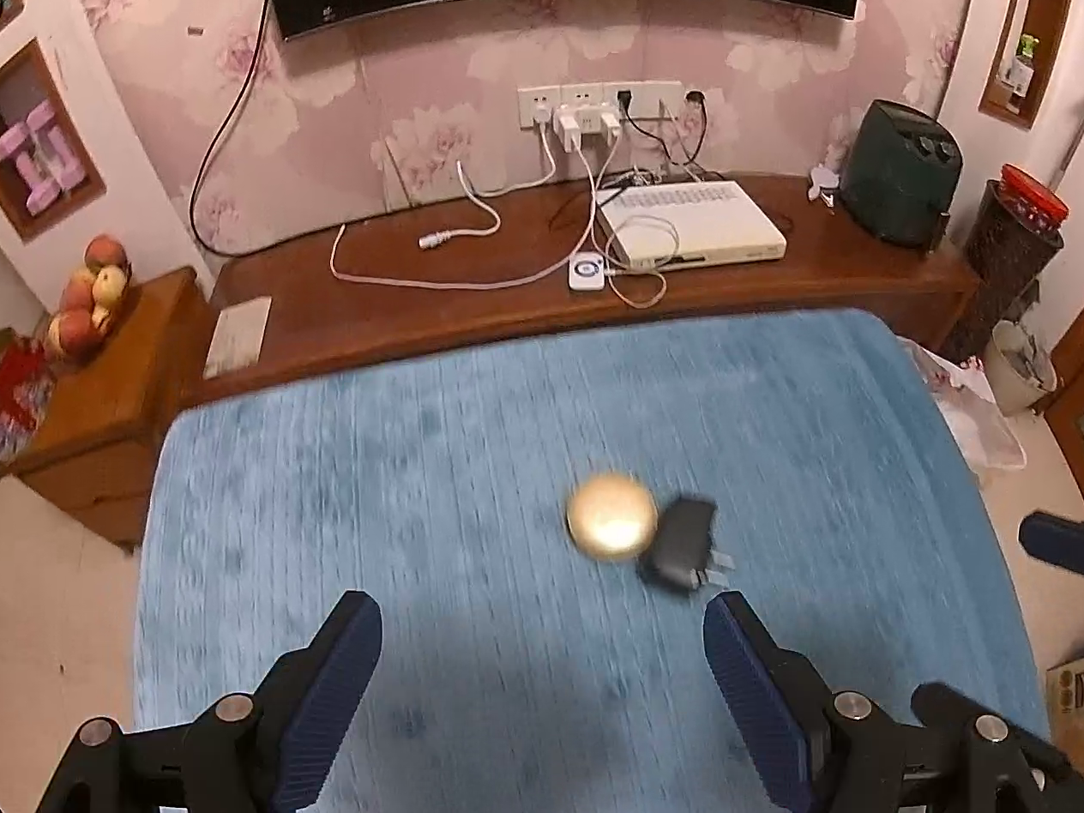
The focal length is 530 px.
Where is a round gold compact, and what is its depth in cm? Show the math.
Position in the image: (610, 513)
Opposite edges: (566, 516), (656, 516)
Apparent size = 656 - 566 = 90 px
Real size ~ 5.4 cm
Depth = focal length * real size / apparent size = 530 * 5.4 / 90 = 31.8 cm
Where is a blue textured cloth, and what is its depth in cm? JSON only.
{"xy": [543, 765], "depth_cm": 25.6}
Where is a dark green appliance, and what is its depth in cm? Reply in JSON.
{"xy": [900, 177], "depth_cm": 77.5}
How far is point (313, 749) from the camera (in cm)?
7.3
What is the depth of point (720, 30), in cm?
71.9
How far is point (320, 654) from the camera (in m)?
0.086
